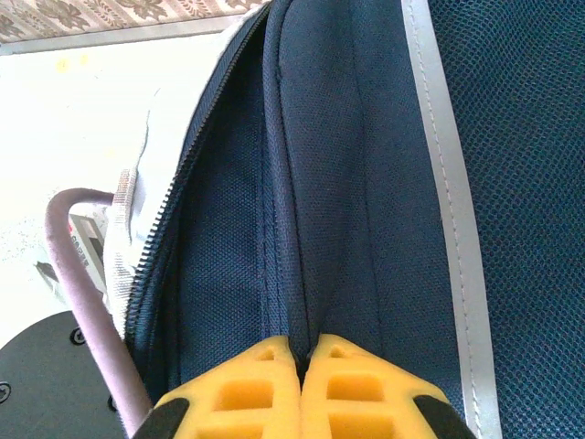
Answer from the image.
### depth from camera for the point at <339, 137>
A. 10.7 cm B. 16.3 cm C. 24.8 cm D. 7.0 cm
A.

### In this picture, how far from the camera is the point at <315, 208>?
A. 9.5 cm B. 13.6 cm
A.

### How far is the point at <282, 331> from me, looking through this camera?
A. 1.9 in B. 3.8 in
B.

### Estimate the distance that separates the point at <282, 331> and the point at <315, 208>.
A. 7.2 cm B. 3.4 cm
B.

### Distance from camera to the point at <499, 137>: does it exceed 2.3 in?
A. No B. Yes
B.

